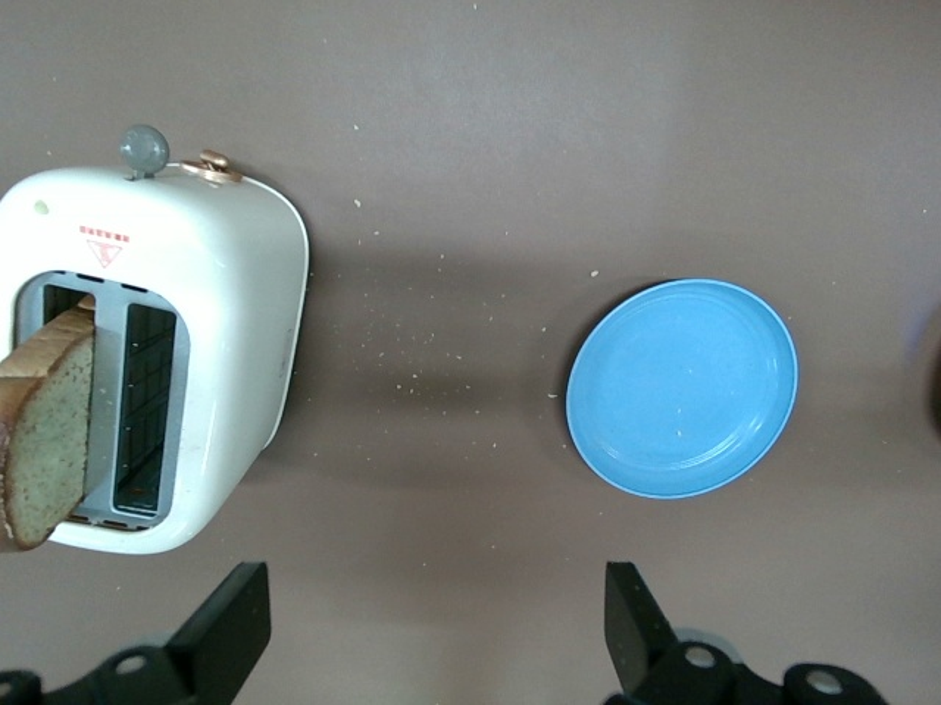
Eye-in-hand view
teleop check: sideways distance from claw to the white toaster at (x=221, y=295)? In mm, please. 124 millimeters to the left
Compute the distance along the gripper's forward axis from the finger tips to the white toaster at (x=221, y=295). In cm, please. Approximately 14.2 centimeters
